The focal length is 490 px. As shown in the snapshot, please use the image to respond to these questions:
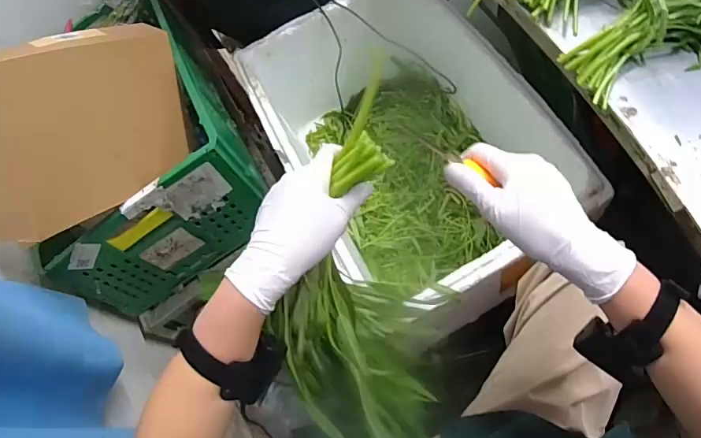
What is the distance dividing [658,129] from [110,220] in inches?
31.15

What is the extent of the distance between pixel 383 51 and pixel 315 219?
2.769 ft

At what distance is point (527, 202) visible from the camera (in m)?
0.36

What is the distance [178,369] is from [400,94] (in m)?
0.97

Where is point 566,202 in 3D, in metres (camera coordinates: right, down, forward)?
(0.172, -0.014, 0.361)

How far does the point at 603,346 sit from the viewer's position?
359 millimetres

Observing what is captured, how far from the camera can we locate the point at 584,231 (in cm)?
33.9

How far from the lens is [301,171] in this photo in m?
0.42

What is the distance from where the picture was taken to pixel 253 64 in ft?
3.11

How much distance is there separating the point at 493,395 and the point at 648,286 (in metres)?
0.27

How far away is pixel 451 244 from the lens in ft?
3.30

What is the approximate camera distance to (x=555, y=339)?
19.61 inches

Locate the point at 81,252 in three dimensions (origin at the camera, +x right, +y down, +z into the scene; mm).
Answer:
(-444, 53, 707)

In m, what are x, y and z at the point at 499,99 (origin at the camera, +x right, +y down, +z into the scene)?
(0.274, -0.226, 0.857)

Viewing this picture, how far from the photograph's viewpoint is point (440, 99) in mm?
1148

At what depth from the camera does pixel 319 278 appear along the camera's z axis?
0.47 meters
